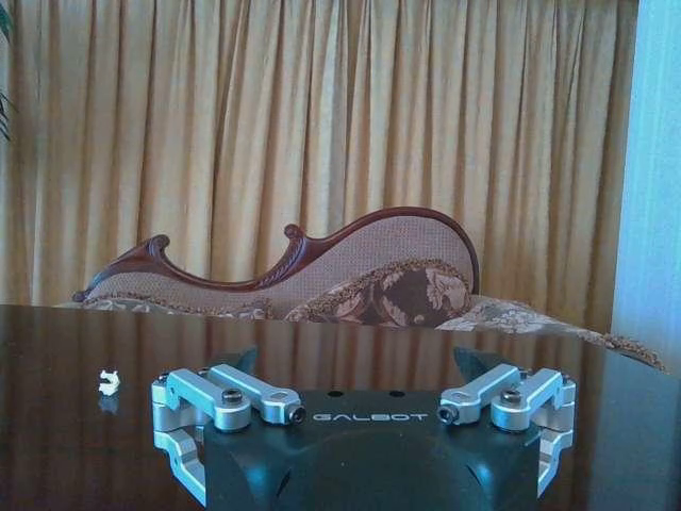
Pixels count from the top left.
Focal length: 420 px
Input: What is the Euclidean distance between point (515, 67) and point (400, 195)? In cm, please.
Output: 96.8 centimetres
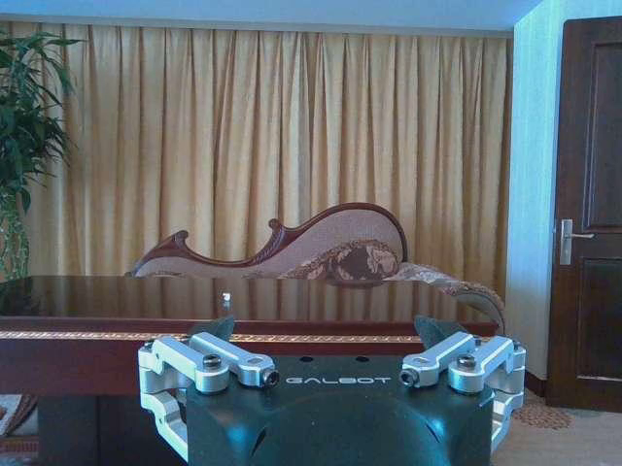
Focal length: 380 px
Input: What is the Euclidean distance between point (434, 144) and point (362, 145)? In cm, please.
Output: 55.0 centimetres
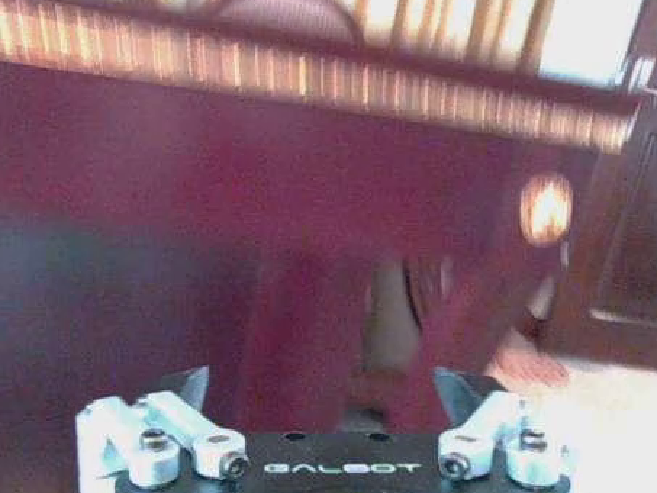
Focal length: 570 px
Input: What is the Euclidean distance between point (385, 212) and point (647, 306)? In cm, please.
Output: 180.3 centimetres
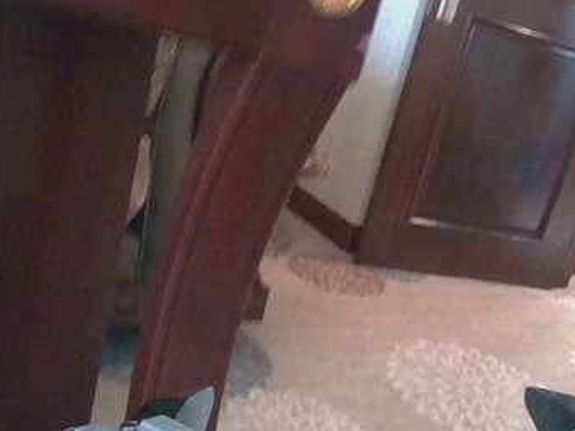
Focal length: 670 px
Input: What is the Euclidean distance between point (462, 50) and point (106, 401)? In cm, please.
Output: 129.6 centimetres
